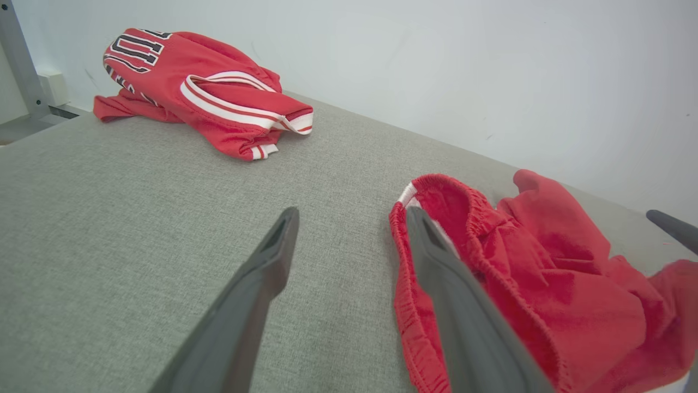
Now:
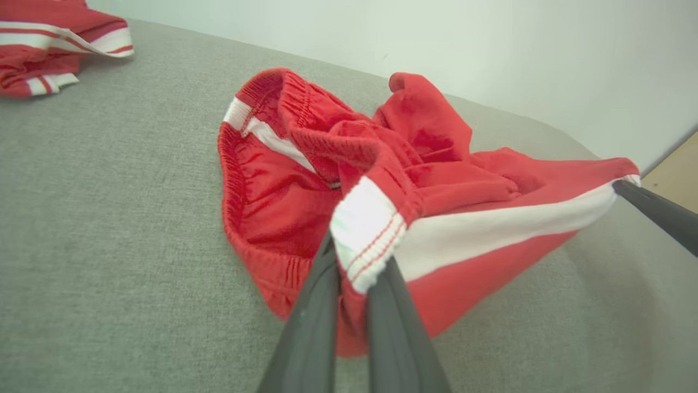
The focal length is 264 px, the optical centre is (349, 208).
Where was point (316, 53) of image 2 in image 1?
[429, 129]
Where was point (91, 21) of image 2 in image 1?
[292, 107]
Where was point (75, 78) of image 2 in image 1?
[276, 148]
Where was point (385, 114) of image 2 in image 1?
[513, 208]
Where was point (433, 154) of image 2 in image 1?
[568, 261]
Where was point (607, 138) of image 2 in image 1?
out of view
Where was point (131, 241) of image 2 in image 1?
[318, 291]
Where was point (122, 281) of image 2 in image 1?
[312, 324]
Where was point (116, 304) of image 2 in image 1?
[307, 342]
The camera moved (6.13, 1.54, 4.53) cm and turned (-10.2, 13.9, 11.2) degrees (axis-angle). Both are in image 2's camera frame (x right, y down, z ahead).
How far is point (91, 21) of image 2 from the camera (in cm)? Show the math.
Match in image 1: (292, 107)
Lens distortion: too large to triangulate
Depth by eye ~ 20.4 cm
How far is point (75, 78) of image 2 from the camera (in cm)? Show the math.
Match in image 1: (276, 148)
Lens distortion: too large to triangulate
Depth by eye ~ 19.7 cm
